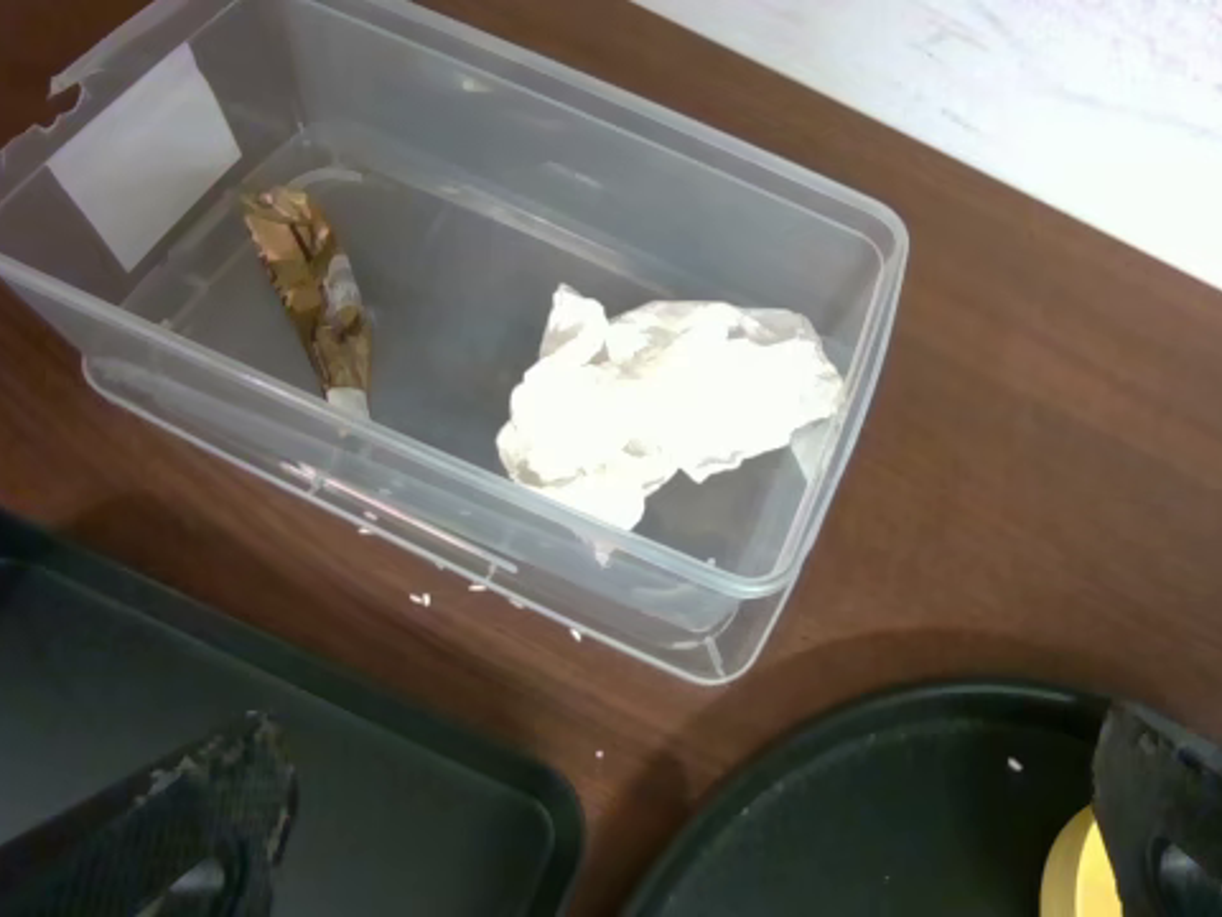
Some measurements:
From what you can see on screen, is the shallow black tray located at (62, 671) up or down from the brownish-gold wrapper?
Down.
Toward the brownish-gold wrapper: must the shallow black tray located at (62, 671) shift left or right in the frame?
Right.
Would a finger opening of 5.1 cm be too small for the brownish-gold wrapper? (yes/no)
No.
